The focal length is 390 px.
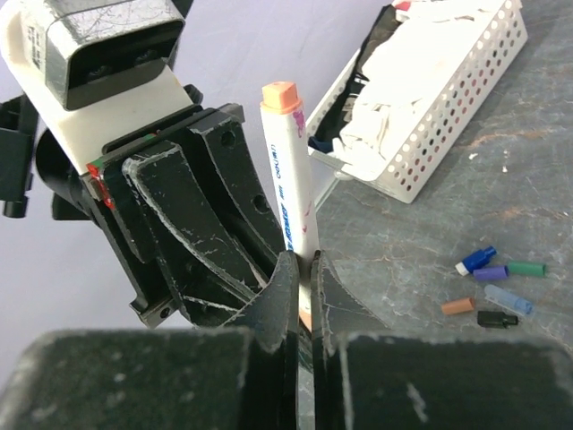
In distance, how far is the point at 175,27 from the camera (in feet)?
0.447

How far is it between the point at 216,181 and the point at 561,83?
0.440 metres

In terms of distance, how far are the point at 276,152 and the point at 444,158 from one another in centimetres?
41.1

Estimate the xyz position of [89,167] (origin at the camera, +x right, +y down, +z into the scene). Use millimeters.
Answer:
(-76, -18, 154)

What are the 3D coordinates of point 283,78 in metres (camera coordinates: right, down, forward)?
(-0.004, -0.210, 0.595)

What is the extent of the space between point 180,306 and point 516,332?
0.978ft

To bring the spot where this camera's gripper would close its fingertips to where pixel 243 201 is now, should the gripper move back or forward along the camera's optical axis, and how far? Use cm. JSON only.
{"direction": "forward", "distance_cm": 2.4}

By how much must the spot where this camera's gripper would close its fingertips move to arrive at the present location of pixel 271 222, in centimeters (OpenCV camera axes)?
(-1.5, -1.4, 3.1)

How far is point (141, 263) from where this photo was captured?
7.41 inches

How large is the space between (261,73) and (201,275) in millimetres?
455

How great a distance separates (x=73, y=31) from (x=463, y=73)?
1.423 ft

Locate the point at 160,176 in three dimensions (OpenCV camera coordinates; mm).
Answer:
(-47, -15, 148)

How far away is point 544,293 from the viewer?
330 millimetres

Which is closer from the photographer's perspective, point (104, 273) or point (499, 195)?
point (499, 195)

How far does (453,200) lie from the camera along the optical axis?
17.46 inches

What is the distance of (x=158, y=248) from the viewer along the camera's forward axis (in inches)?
6.77

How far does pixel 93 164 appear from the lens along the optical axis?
153 millimetres

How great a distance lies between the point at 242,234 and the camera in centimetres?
17.5

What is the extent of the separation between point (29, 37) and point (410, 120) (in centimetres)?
39.9

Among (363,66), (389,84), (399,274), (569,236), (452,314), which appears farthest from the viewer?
(363,66)

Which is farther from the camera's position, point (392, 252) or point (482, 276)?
point (392, 252)

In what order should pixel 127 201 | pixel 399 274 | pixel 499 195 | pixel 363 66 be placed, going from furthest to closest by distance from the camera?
1. pixel 363 66
2. pixel 399 274
3. pixel 499 195
4. pixel 127 201

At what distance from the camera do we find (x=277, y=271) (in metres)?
0.118

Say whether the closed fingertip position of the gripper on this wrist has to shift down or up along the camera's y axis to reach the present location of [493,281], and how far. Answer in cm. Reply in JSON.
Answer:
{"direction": "down", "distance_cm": 4.9}

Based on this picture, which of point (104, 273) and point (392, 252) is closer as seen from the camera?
point (392, 252)

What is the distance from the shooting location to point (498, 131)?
444mm

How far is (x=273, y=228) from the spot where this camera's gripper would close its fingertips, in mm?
35
